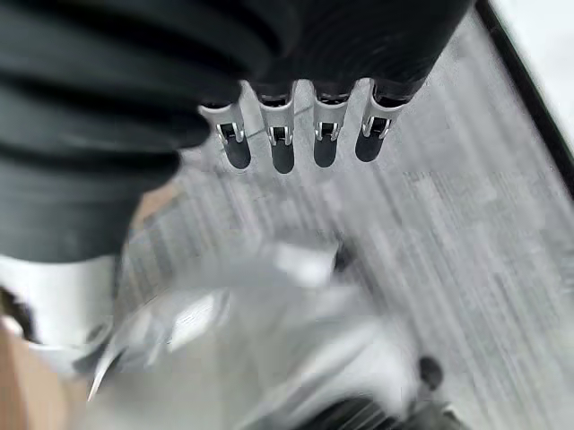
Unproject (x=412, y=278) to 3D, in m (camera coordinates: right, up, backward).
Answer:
(0.301, -0.107, -0.615)

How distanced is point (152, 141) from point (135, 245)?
2.440 feet

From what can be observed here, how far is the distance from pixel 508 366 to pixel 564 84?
551 millimetres

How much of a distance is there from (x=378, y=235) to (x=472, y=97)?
0.361 metres

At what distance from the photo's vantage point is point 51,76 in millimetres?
59

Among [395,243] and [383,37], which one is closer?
[383,37]

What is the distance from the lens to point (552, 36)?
0.491m

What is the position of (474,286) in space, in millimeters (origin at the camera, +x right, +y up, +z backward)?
(419, -119, -591)

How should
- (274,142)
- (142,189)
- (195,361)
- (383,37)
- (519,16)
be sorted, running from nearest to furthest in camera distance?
(383,37)
(142,189)
(274,142)
(195,361)
(519,16)

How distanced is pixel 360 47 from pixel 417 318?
65.4cm

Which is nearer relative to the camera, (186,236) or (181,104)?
(181,104)

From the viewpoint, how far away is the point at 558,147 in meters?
0.568

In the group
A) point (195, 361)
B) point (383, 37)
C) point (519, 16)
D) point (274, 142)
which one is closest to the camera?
point (383, 37)

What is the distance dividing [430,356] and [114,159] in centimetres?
69.5

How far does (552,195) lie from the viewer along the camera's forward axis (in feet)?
1.893

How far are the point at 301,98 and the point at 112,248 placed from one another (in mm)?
678

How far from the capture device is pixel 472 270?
0.594 m

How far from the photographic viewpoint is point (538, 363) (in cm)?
55.7

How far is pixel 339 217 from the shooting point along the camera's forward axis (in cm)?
65.5

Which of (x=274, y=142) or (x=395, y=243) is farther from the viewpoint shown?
(x=395, y=243)

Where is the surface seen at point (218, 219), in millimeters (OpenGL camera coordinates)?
(-137, 23, -714)

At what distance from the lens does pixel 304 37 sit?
6.2 centimetres

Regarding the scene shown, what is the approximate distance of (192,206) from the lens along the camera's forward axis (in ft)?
2.394
